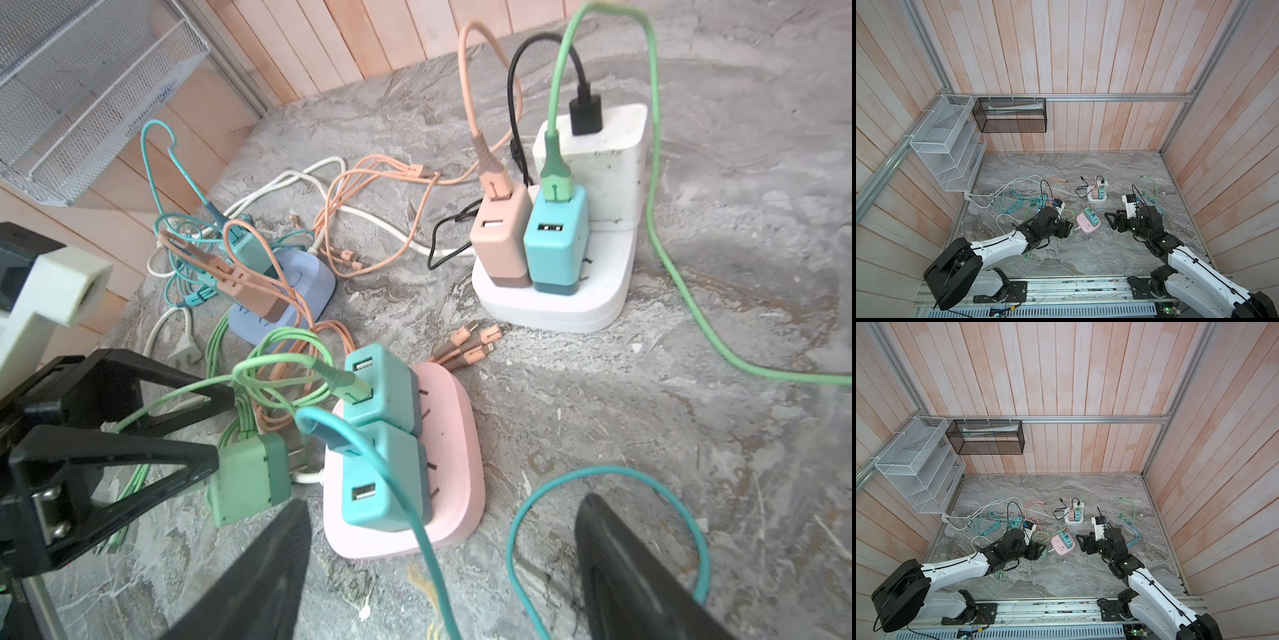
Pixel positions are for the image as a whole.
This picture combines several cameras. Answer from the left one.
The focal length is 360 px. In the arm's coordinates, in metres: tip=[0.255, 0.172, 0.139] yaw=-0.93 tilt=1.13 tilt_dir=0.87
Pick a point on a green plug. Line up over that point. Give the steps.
Green plug: at (246, 482)
Where the gripper would land: (534, 548)
Error right in the picture ≈ -0.169 m
Error up in the picture ≈ 0.038 m
Picture right, in the arm's axes = (cos(yaw), sin(yaw)) = (cos(-0.93), sin(-0.93)) = (0.598, -0.802)
Picture up, in the arm's axes = (-sin(yaw), cos(yaw)) = (0.802, 0.598)
Move = error right · picture right + error up · picture up = -0.169 · (0.598, -0.802) + 0.038 · (0.802, 0.598) = (-0.071, 0.158) m
Goal = tip + move = (0.255, 0.172) + (-0.071, 0.158) = (0.184, 0.330) m
Length of the move = √((-0.071)² + 0.158²) = 0.173 m
Lined up before moving (within 0.02 m)? 0.173 ≥ 0.02, so no
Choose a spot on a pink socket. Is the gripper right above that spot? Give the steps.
Pink socket: at (459, 442)
Where the gripper would land: (534, 548)
Error right in the picture ≈ -0.028 m
Error up in the picture ≈ 0.047 m
Picture right, in the arm's axes = (cos(yaw), sin(yaw)) = (cos(-0.93), sin(-0.93)) = (0.598, -0.802)
Picture up, in the arm's axes = (-sin(yaw), cos(yaw)) = (0.802, 0.598)
Move = error right · picture right + error up · picture up = -0.028 · (0.598, -0.802) + 0.047 · (0.802, 0.598) = (0.021, 0.051) m
Goal = tip + move = (0.255, 0.172) + (0.021, 0.051) = (0.276, 0.223) m
Length of the move = √(0.021² + 0.051²) = 0.055 m
Lined up (within 0.02 m)? 0.055 ≥ 0.02, so no
